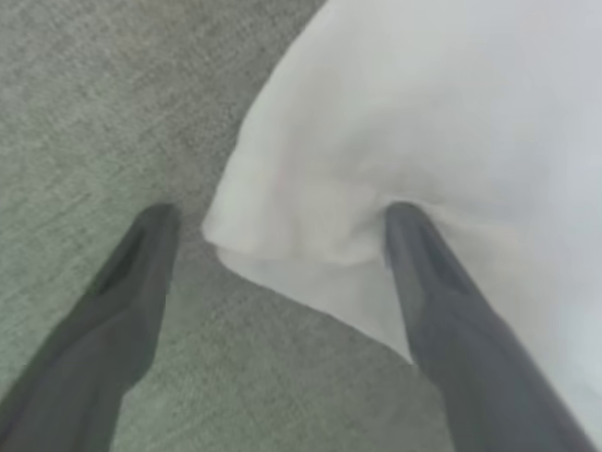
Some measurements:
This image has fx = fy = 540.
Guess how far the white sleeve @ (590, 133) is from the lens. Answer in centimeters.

9.4

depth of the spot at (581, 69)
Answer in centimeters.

9.1

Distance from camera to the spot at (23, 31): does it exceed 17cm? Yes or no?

No

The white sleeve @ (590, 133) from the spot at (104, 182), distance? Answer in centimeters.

8.8

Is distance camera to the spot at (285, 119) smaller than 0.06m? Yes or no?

No

